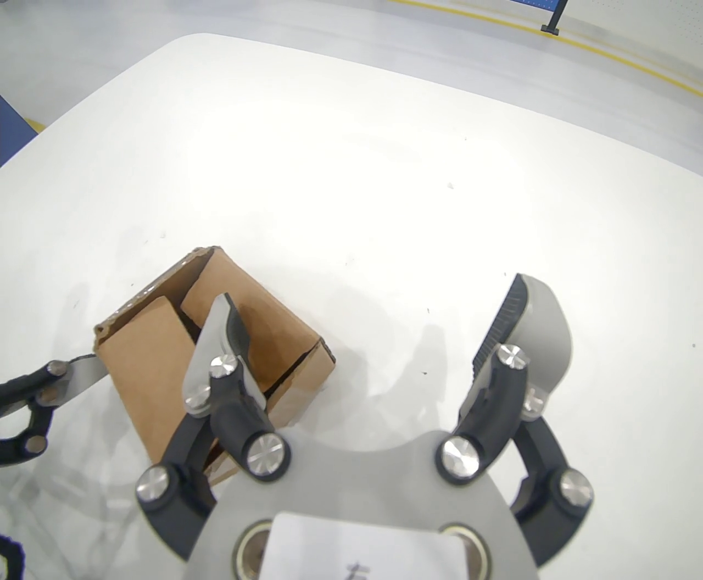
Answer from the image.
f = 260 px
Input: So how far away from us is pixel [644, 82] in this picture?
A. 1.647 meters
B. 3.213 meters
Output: A
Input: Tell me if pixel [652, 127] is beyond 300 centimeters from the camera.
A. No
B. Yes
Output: A
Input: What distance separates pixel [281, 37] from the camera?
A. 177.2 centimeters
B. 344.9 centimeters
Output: A
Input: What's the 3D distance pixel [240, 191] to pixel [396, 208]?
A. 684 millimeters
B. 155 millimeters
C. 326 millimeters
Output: B
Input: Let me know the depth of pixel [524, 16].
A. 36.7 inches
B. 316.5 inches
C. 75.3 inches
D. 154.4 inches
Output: C
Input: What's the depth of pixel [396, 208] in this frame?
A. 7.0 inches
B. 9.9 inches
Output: B
